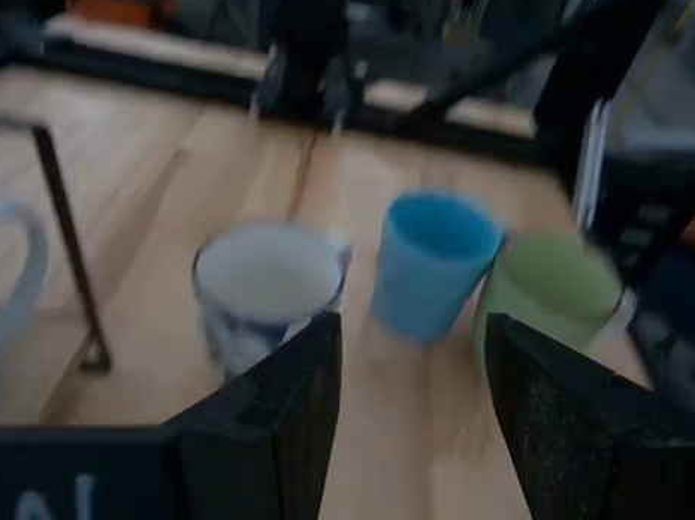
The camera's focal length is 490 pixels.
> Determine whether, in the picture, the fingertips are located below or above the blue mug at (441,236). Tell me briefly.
In the picture, the fingertips are below the blue mug at (441,236).
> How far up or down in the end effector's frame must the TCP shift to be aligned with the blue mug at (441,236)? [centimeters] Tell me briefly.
It's 7.0 centimeters down in the gripper's frame.
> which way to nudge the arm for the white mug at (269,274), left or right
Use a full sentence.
Relative to the gripper, the white mug at (269,274) is on the left.
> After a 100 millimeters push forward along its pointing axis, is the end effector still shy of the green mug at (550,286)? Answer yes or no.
yes
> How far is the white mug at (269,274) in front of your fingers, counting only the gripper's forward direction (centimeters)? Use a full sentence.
Depth-wise, along the approach, the white mug at (269,274) lies in front of the fingers by 16.6 centimeters.
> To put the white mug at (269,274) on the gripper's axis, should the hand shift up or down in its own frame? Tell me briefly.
You'd move down.
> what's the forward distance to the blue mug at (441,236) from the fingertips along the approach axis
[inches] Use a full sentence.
In the pointing direction, the distance still to close between the jaws and the blue mug at (441,236) is 11.7 inches.
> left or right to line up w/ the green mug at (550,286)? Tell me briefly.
The green mug at (550,286) lies to the gripper's right.
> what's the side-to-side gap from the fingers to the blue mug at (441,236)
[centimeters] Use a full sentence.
In the left-right direction, the blue mug at (441,236) is displaced from the claw by 4.3 centimeters to the right.
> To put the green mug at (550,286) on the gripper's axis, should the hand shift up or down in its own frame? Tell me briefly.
It's down in the gripper's frame.
